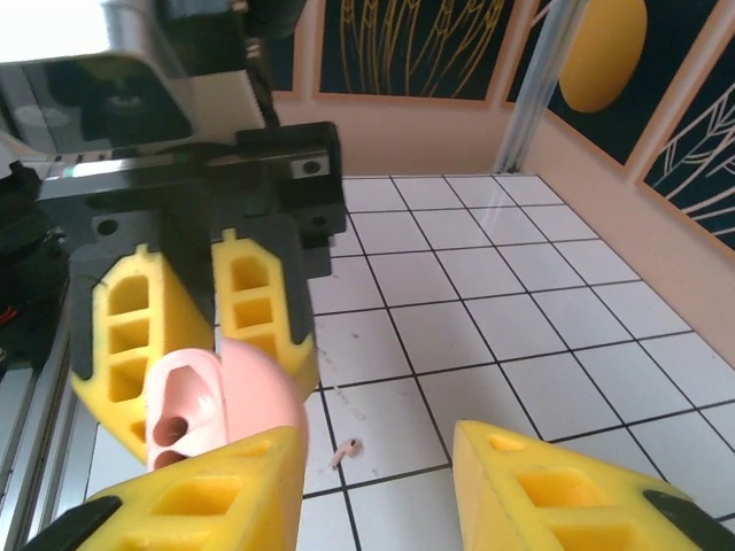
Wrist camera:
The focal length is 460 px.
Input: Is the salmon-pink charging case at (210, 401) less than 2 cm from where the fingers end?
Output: No
